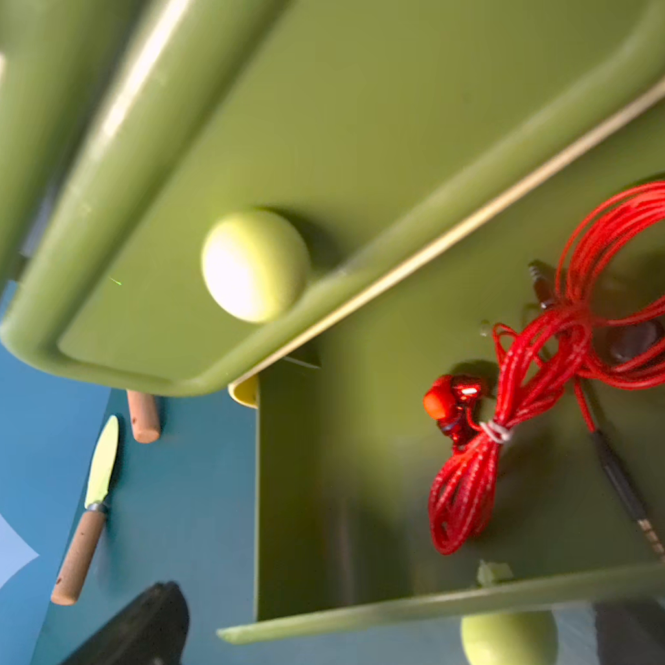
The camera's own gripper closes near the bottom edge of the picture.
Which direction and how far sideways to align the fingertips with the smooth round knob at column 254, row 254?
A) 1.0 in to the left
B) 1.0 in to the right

A) 1.0 in to the left

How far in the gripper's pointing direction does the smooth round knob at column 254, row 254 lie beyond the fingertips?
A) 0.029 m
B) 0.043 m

A) 0.029 m

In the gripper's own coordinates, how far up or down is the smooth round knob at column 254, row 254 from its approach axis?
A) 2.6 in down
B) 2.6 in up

B) 2.6 in up

